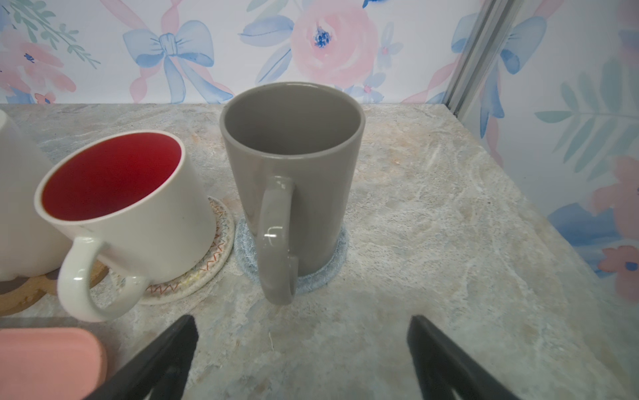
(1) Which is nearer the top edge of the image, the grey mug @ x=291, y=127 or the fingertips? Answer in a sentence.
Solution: The grey mug @ x=291, y=127 is closer to the top edge than the fingertips.
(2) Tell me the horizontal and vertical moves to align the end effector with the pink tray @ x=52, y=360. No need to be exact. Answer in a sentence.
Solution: Aligning the claw with the pink tray in the gripper's own frame takes 17 cm to the left and 7 cm down.
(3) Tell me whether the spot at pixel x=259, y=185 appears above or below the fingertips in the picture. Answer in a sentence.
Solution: In the picture, the spot at pixel x=259, y=185 is above the fingertips.
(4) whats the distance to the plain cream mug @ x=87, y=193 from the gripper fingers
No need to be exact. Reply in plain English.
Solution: Straight-line range from the fingertips to the plain cream mug @ x=87, y=193: 18 cm.
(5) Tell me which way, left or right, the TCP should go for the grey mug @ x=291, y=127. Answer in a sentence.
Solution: With respect to the fingers, the grey mug @ x=291, y=127 is located on the left.
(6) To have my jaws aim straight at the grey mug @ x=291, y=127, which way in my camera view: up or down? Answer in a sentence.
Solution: Per the wrist feed, pointing the jaws at the grey mug @ x=291, y=127 needs a move up.
